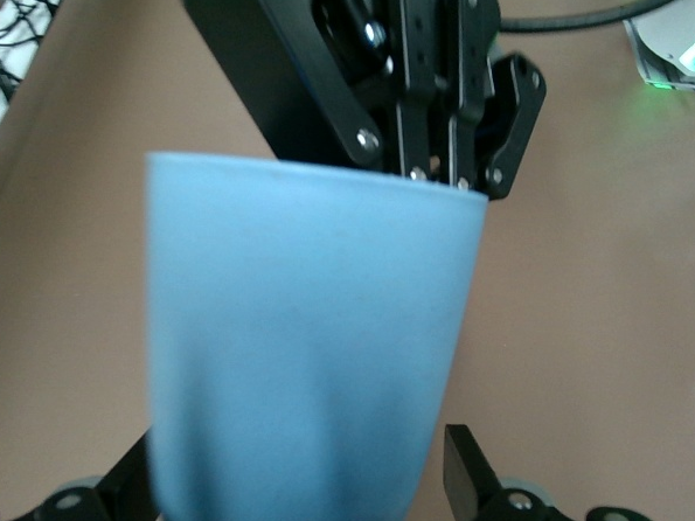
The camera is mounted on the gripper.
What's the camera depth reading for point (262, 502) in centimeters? 10.8
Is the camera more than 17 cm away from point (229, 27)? No.
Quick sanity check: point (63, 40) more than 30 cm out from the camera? Yes.
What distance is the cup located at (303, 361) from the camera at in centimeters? 10.1
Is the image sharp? No, the picture is somewhat soft and blurry, especially on the nearest object.
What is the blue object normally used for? Holding drinks
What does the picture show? A light blue cup is seen close up in front of a black mechanical gripper, with a plain tan surface behind and black gripper fingers at the bottom edge.
